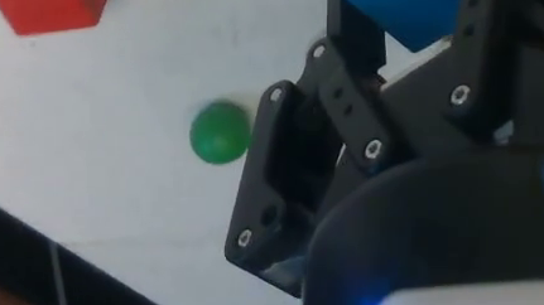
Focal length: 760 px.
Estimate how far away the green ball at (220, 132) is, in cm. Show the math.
Physical size ≈ 4.5 cm
Edge pixels: (220, 101), (220, 164)
Apparent size = 164 - 101 = 63 px
Depth = focal length · physical size / apparent size = 760 · 4.5 / 63 = 54.3 cm
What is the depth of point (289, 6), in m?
0.488
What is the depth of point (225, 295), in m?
0.788
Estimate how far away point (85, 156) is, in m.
0.617
